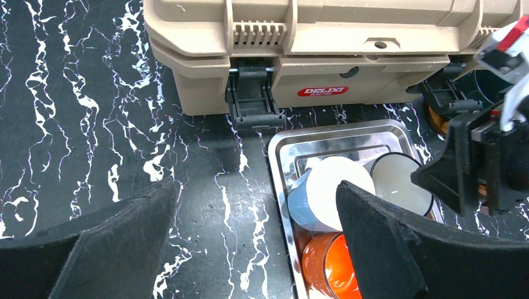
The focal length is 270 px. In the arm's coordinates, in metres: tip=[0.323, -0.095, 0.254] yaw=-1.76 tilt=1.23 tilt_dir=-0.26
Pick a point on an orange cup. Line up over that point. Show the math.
Orange cup: at (325, 261)
Going straight down, the gripper lands at: (221, 223)
Gap right in the image ~ 0.121 m
Gap up in the image ~ -0.048 m
Image right, in the arm's axes = (cos(yaw), sin(yaw)) = (cos(-1.76), sin(-1.76)) = (-0.188, -0.982)
Image up, in the arm's axes = (-sin(yaw), cos(yaw)) = (0.982, -0.188)
Move = gap right * image right + gap up * image up = 0.121 * (-0.188, -0.982) + (-0.048) * (0.982, -0.188) = (-0.070, -0.110) m
Target = tip + move = (0.323, -0.095) + (-0.070, -0.110) = (0.253, -0.205) m
Length of the move = sqrt((-0.070)**2 + (-0.110)**2) = 0.130 m
Already lined up (within 0.02 m)? 0.130 >= 0.02, so no
